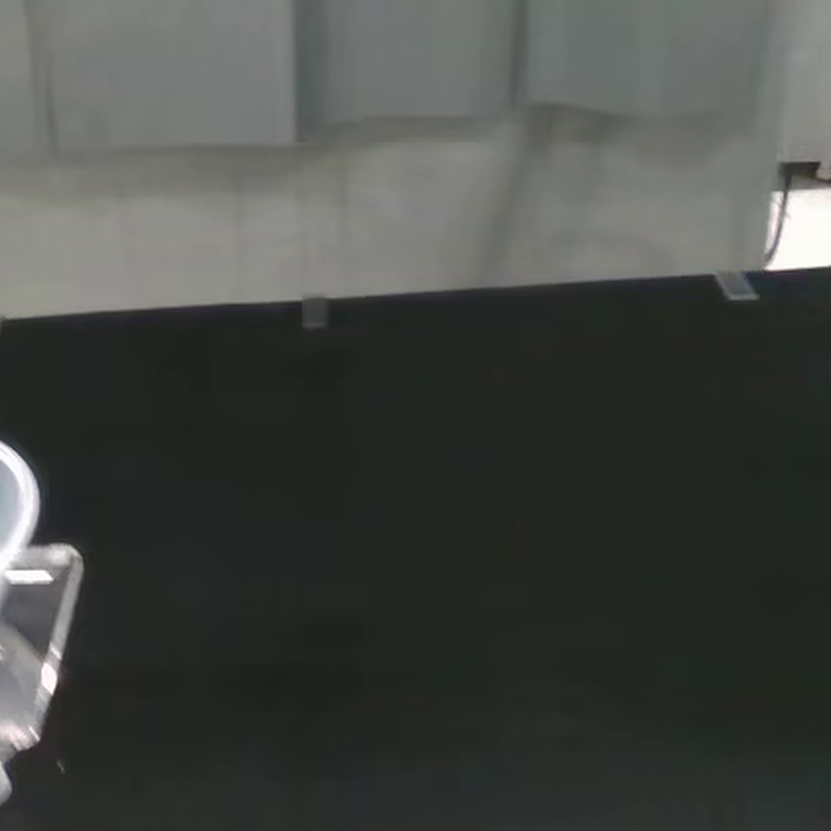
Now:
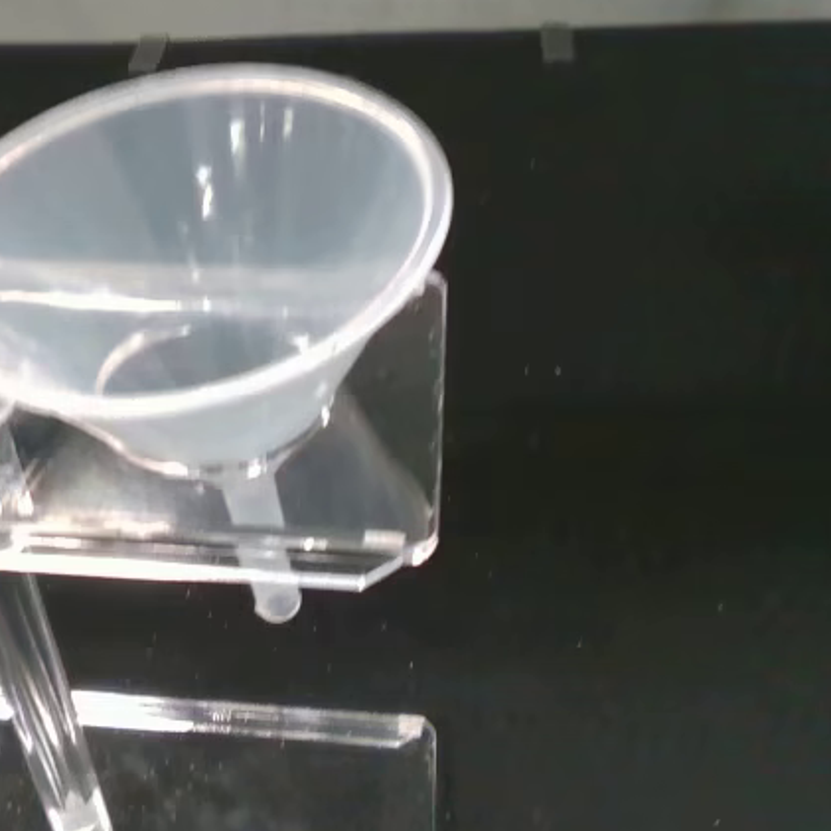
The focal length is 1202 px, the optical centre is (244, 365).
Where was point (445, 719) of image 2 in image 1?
out of view
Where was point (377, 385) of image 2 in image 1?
[36, 628]
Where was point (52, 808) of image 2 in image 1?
out of view
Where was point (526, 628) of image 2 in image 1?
[250, 803]
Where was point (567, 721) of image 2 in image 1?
out of view
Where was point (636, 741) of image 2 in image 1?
out of view
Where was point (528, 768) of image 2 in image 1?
out of view
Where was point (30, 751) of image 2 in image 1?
out of view
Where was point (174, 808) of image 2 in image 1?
out of view
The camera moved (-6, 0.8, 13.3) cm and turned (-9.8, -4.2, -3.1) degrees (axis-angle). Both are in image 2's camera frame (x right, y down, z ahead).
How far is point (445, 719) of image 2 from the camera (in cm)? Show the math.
In image 1: out of view, so can't triangulate
Depth by eye ≈ 37.6 cm
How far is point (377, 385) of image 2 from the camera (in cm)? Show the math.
In image 1: (36, 628)
Lens distortion: small
Corrected for the turn = (36, 628) rotated by (9.8, 4.2, 3.1) degrees = (121, 408)
Disparity in x = 121 − 377 = -256 px
Pixels from centre = 121 − 244 = -123 px
Depth = (focal length × move right − pixels from centre × move ahead) ÷ disparity = (1202 × (-6) − (-123) × 13.3) ÷ (-256) = (-7212 − (-1635.9)) ÷ (-256) = -5576.1 ÷ (-256) = 21.8 cm
